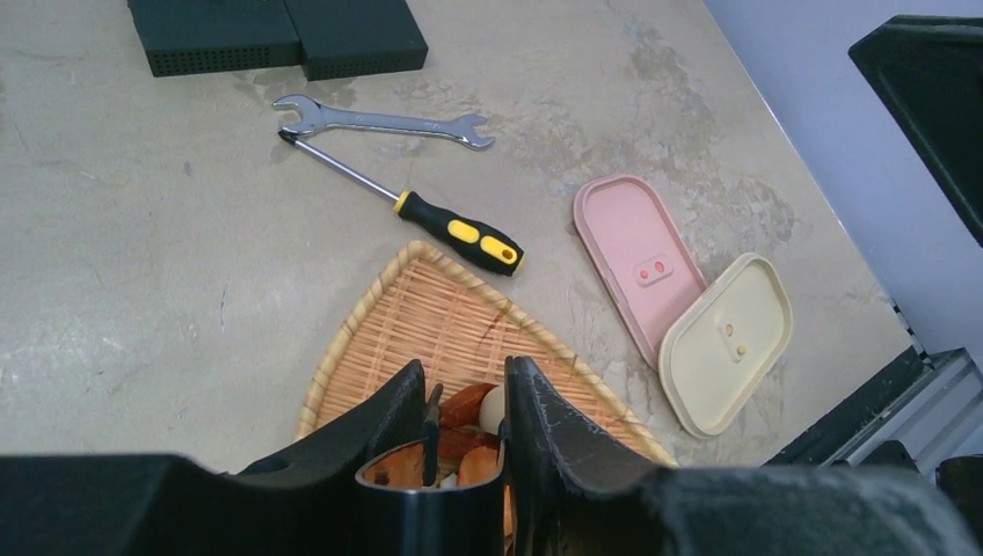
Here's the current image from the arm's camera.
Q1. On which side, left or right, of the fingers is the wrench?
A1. Easy: left.

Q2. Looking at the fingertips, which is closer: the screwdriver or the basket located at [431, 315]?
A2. The closer one is the basket.

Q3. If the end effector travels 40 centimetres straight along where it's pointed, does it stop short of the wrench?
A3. no

